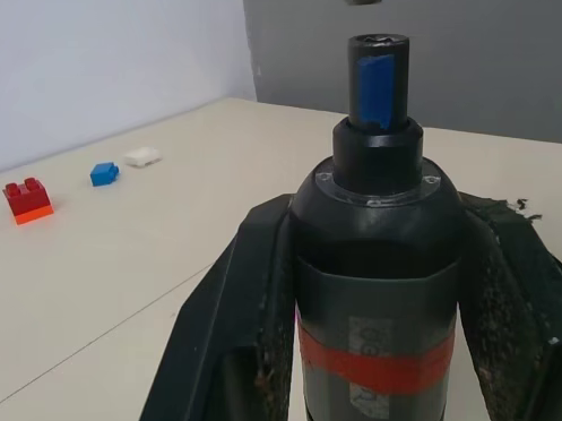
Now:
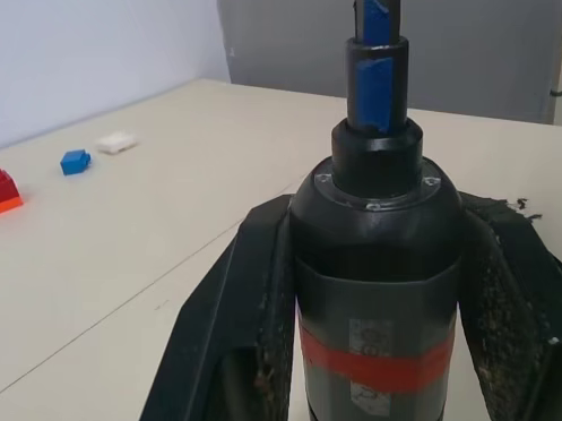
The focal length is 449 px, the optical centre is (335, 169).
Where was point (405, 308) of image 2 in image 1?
moved
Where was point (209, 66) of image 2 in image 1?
[237, 85]
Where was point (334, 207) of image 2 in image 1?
moved
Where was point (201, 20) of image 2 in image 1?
[230, 41]
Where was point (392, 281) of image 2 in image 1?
moved
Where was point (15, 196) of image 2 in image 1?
[46, 204]
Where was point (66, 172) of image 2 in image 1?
[95, 183]
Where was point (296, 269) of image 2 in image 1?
on the gripper
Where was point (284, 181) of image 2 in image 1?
hidden
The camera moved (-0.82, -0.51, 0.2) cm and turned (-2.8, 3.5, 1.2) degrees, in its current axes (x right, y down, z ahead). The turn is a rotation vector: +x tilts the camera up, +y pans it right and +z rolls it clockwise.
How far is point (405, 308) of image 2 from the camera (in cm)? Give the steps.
In image 1: it moved, so can't triangulate
Depth by eye ≈ 7.5 cm
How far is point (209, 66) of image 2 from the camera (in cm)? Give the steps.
In image 1: (237, 85)
Lens distortion: small
With the camera's turn undone = (237, 85) rotated by (2.8, -3.5, -1.2) degrees = (205, 63)
Disparity in x = 205 - 209 = -4 px, too small to triangulate
Depth by eye ≈ 83.4 cm
